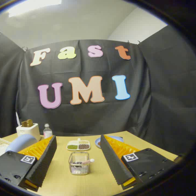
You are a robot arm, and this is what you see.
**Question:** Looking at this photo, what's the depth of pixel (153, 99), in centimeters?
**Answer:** Pixel (153, 99) sits about 88.0 cm away.

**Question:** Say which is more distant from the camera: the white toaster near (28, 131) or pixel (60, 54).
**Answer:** Looks like pixel (60, 54).

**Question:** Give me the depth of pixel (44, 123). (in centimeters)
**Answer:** 79.4 cm from the camera.

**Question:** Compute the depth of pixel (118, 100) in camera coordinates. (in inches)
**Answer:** Roughly 35.7 in from the viewpoint.

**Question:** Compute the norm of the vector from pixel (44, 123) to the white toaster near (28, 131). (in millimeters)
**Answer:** approx 421 mm

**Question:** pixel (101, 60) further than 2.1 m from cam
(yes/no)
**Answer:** no

